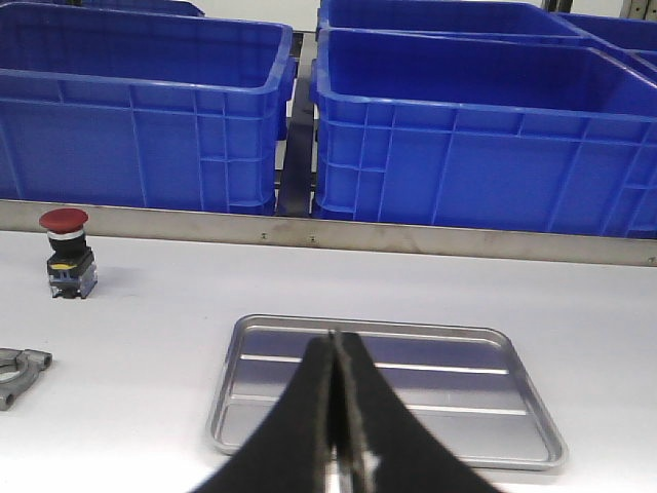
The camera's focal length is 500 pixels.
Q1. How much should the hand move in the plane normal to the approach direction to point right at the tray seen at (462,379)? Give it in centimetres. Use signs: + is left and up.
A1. -10, -18

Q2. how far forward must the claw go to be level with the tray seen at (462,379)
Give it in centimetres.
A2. 24

